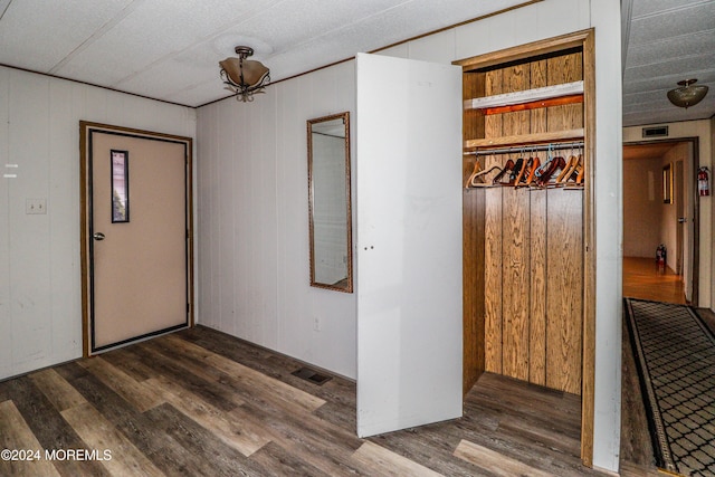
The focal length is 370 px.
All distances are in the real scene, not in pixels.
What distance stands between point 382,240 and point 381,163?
0.45 metres

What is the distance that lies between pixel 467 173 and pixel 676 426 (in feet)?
6.52

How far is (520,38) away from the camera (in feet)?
7.09

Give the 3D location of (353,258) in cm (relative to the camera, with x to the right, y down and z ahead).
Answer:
(-3, 16, 290)

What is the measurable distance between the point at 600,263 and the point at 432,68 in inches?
56.7

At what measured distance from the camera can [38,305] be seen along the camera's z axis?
10.3 ft

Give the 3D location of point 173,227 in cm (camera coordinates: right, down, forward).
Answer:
(-202, -12, 405)

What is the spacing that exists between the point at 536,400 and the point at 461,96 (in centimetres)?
210

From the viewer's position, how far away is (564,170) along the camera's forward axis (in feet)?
7.57

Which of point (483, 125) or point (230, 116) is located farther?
point (230, 116)

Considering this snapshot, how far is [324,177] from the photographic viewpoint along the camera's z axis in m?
3.03

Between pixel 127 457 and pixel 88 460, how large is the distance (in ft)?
0.65

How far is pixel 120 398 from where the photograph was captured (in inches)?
104

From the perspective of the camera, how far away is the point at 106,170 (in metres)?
3.48

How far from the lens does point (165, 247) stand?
3.98m

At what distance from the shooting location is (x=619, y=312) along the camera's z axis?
75.0 inches

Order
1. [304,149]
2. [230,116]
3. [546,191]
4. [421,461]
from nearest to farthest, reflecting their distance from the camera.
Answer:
[421,461]
[546,191]
[304,149]
[230,116]

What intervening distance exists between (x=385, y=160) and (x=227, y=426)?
1.91 meters

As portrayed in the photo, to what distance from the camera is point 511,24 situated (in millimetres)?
2184

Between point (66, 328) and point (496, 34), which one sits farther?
point (66, 328)

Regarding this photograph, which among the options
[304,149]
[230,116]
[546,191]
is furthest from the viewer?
[230,116]

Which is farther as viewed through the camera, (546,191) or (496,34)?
(546,191)

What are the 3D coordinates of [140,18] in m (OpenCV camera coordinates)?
(-1.33, -1.35, 2.25)
